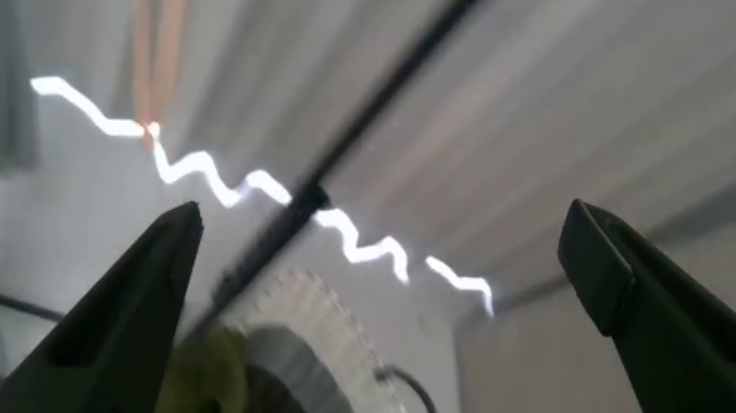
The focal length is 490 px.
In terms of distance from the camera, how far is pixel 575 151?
118.2 centimetres

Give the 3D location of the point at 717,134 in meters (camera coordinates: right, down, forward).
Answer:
(0.771, -0.157, 1.110)

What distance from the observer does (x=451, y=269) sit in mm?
1621

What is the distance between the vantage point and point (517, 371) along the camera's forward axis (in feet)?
4.600

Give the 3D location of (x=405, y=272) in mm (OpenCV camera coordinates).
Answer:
(121, 216, 1600)

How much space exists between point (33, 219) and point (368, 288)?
89.2 centimetres

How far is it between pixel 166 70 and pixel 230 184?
0.343 m

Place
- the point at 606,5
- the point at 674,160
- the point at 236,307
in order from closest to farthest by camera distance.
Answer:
the point at 236,307 < the point at 606,5 < the point at 674,160

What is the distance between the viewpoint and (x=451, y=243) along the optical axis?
150.7 cm

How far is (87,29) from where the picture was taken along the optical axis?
3.494 ft

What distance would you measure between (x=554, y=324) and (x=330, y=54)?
0.954m

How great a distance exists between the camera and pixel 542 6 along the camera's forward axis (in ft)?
3.162

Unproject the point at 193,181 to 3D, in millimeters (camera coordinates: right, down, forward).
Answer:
(-470, -68, 1293)

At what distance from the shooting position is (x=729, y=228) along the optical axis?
1.136 m

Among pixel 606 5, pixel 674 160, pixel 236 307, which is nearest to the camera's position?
pixel 236 307

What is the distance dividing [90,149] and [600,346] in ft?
4.471

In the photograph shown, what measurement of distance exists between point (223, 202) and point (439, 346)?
2.666 feet

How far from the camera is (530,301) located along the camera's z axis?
148.7 cm

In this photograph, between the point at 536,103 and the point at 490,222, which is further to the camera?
the point at 490,222

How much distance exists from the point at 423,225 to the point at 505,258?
0.299 metres

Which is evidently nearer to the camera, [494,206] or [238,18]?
[238,18]

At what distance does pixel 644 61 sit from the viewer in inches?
39.65

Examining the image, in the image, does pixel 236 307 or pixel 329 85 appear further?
pixel 329 85
